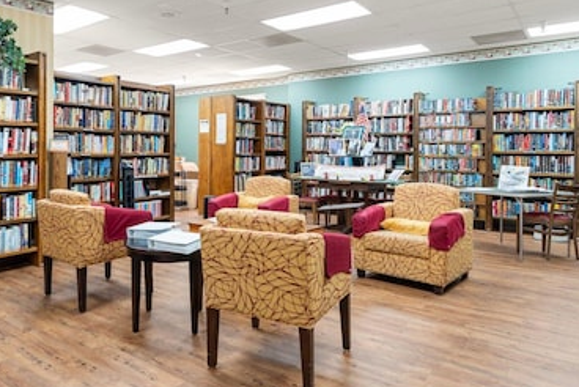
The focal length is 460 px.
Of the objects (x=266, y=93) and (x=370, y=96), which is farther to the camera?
(x=266, y=93)

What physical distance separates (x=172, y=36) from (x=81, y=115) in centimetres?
200

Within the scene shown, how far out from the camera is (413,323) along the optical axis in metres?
3.67

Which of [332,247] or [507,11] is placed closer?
[332,247]

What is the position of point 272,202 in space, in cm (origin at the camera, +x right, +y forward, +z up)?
(-23, 559, -9)

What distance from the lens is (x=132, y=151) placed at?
615 centimetres

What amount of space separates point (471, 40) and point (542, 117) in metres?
1.54

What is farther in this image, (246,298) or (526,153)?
(526,153)

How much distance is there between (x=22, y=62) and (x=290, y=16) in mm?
3232

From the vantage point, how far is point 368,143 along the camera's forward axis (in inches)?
280

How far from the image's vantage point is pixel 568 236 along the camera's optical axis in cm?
614

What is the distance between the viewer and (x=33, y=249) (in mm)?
4547

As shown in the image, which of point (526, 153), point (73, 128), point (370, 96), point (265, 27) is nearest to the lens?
point (73, 128)

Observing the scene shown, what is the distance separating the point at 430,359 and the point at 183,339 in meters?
1.52

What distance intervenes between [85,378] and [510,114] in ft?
23.6

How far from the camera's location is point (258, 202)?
578cm

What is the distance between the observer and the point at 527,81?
777 cm

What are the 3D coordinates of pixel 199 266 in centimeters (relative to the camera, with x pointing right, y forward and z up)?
(-61, 307, -48)

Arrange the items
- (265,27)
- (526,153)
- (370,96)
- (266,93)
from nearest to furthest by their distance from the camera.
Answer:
(265,27), (526,153), (370,96), (266,93)

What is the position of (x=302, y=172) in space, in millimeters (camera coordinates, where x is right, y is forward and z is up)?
(163, 7381, 357)

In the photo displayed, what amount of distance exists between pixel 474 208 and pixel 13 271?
6.68m

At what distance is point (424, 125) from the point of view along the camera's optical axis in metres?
8.22

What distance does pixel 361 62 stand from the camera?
880cm
